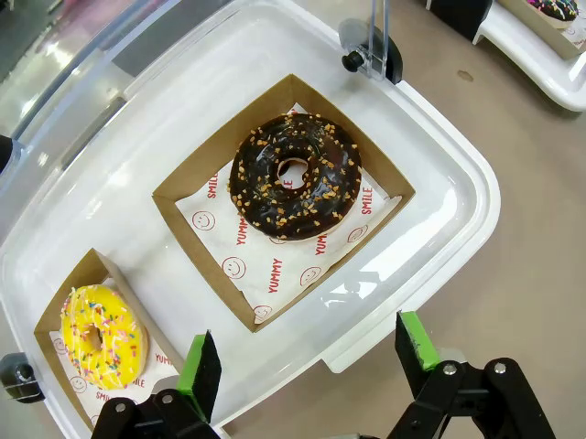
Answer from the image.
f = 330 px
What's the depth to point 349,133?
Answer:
229 millimeters
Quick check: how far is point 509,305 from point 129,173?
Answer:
345 millimeters
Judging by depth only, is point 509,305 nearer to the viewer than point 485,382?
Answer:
No
